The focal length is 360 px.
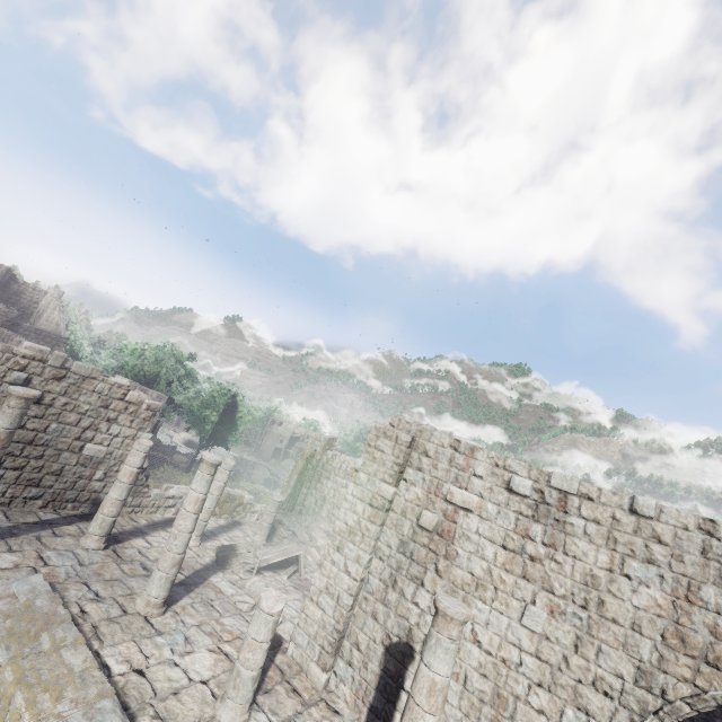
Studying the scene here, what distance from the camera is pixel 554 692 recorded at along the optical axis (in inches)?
275

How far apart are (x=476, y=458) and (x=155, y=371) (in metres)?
35.4

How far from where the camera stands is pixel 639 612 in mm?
6844

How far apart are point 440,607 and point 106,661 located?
22.2ft

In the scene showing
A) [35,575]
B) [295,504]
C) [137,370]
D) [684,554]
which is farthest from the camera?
[137,370]

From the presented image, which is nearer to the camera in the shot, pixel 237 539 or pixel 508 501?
pixel 508 501

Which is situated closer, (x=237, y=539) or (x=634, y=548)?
(x=634, y=548)

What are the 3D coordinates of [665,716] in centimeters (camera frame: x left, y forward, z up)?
(-522, 620, -611)

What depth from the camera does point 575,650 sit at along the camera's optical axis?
707cm

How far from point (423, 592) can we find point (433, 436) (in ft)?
12.3

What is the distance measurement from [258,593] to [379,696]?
4788mm

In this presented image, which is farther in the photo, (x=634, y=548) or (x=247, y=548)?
(x=247, y=548)

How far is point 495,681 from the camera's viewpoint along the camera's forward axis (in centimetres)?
744

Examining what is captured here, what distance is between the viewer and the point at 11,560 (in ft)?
29.3

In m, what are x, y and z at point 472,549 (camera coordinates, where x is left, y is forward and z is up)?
(-2.63, 8.53, -4.47)

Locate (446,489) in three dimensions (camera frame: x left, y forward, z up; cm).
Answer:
(-220, 932, -331)

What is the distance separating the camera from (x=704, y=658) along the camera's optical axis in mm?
6242

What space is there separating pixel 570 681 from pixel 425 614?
9.65ft

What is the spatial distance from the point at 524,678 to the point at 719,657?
3321 millimetres

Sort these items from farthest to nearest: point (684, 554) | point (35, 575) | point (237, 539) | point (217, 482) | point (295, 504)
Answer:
point (295, 504), point (237, 539), point (217, 482), point (35, 575), point (684, 554)

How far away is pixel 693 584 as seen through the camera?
6.64m

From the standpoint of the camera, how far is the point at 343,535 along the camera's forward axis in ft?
32.2

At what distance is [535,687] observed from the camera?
7.14 meters
